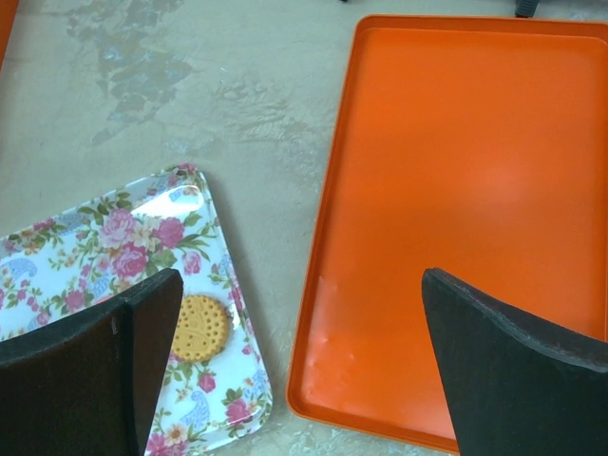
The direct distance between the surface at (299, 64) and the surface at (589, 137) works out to 9 inches.
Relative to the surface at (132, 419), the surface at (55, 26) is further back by 13 inches.
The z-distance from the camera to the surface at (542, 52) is 13 inches.
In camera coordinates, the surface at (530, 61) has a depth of 13 inches.
